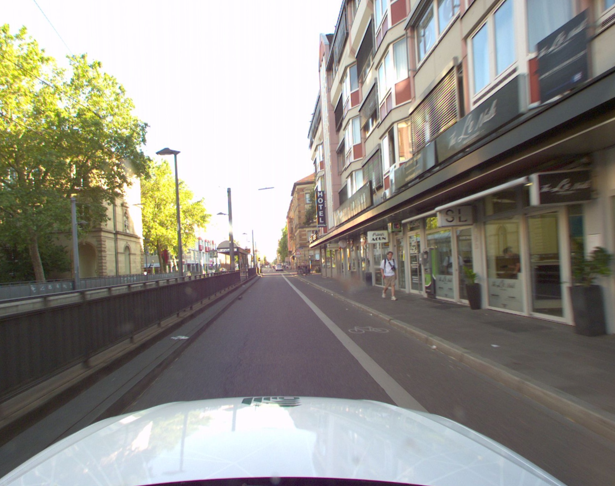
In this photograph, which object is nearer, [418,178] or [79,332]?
[79,332]

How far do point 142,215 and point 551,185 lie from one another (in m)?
54.7

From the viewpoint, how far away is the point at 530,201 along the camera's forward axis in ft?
21.1

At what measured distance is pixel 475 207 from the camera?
386 inches

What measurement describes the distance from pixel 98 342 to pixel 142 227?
52.3m

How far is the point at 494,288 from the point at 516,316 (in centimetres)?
107

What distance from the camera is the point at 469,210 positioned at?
32.1ft

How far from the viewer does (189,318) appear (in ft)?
28.8

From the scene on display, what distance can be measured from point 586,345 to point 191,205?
57208 mm

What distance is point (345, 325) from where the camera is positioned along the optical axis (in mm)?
8632

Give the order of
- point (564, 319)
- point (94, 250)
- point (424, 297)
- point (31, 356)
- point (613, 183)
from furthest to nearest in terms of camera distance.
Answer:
point (94, 250), point (424, 297), point (564, 319), point (613, 183), point (31, 356)

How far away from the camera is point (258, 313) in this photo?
11304 millimetres

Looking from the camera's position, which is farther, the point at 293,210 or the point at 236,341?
the point at 293,210

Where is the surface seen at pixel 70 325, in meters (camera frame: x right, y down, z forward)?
(-2.73, 0.93, 3.70)

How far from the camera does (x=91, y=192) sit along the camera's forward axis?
2916 centimetres

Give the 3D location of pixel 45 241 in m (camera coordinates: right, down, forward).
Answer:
(-23.76, -0.17, 29.34)

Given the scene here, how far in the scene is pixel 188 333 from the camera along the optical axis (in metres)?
6.97

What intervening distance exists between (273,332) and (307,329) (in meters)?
0.85

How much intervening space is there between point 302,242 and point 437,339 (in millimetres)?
62492

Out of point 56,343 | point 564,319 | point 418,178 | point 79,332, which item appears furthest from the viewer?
point 418,178

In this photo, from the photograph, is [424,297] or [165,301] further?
[424,297]

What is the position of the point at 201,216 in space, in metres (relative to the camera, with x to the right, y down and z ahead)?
(-18.21, -4.37, 58.26)

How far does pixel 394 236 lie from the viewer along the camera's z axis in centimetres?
1634
